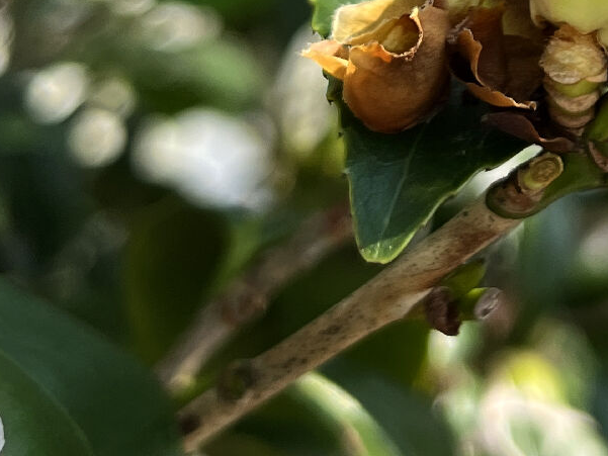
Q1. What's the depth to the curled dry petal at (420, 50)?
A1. ~4.2 inches

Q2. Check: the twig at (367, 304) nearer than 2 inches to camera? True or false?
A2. false

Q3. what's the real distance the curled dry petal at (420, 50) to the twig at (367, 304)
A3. ~0.9 inches

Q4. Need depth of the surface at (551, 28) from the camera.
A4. ~4.4 inches

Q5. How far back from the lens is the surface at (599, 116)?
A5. ~4.3 inches

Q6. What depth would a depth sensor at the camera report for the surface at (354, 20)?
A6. ~4.4 inches

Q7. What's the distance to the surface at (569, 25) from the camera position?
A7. ~4.3 inches

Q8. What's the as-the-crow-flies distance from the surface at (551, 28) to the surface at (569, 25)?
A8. ~0.1 inches

